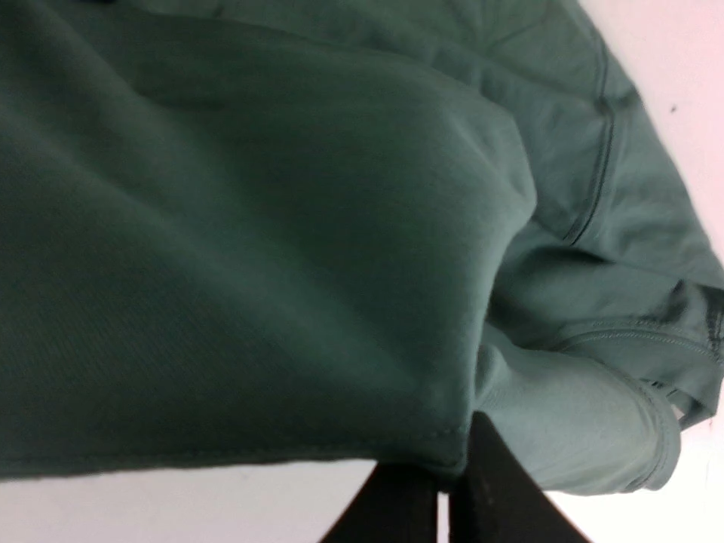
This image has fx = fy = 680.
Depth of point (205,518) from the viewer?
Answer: approx. 28.9 cm
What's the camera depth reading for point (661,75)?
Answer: approx. 32.3 cm
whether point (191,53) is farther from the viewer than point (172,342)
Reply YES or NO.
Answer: YES
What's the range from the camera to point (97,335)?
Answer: approx. 14.5 cm
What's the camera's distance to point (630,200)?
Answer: approx. 31.3 cm
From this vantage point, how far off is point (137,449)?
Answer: approx. 13.1 cm
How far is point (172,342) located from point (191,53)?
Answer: approx. 15.8 cm
